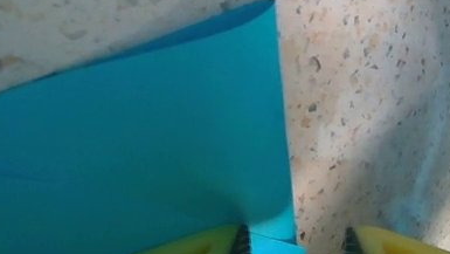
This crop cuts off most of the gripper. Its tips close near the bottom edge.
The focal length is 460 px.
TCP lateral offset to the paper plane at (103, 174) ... left 2.8 cm
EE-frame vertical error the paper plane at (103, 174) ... up 3.0 cm
